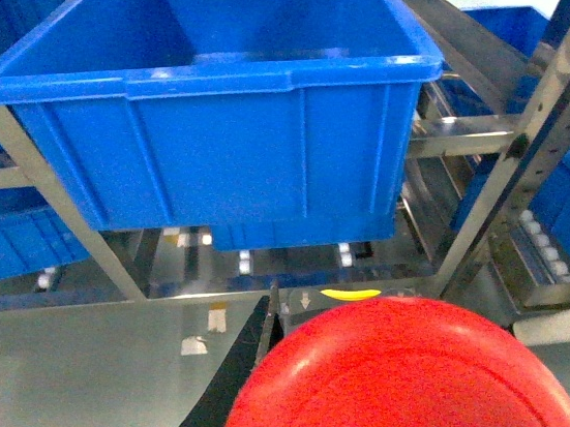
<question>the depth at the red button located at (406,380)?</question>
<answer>54 millimeters</answer>
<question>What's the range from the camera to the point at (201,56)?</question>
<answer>764 millimeters</answer>
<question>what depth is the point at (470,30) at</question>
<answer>739 millimeters</answer>
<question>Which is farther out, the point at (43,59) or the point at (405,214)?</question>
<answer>The point at (405,214)</answer>
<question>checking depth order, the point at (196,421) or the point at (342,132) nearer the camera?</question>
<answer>The point at (196,421)</answer>
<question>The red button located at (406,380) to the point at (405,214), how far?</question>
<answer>1057 millimeters</answer>
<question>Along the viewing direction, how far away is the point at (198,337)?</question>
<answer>1113 millimeters</answer>
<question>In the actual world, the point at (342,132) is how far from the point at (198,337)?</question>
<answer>902 millimeters</answer>
